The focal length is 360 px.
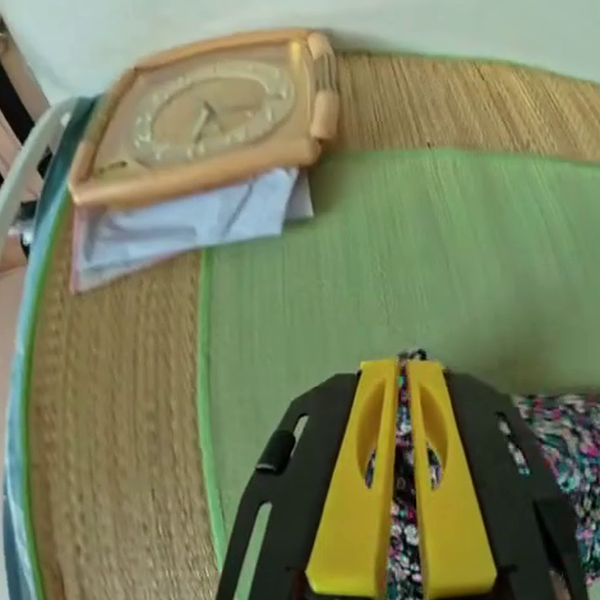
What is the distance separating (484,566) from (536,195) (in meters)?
0.521

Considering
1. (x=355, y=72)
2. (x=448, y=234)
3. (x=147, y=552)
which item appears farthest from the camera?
(x=355, y=72)

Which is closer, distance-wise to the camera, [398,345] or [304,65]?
[398,345]

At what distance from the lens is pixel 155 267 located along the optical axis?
0.441m

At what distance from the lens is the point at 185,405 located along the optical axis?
36.1 cm

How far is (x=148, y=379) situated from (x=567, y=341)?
47.6cm

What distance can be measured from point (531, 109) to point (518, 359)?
1.556 ft

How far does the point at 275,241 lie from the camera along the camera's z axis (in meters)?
0.430

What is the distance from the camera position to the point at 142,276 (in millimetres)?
438

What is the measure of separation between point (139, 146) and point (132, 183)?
116mm

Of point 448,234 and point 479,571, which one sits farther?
point 448,234

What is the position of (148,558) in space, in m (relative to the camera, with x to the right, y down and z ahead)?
(-0.172, 0.243, 0.296)

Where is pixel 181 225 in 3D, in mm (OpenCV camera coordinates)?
(-143, -91, 435)

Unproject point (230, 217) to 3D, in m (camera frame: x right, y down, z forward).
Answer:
(-0.082, -0.096, 0.425)

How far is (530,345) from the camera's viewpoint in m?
0.341

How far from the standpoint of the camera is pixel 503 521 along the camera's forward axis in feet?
0.181

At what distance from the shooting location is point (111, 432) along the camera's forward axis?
36.0 cm

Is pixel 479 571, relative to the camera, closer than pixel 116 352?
Yes

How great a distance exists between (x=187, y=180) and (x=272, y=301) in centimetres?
17.8

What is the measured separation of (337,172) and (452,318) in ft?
0.793

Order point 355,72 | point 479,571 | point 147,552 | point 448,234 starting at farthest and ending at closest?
point 355,72 > point 448,234 > point 147,552 > point 479,571

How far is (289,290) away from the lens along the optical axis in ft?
1.316

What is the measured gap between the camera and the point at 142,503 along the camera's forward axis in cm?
32.2
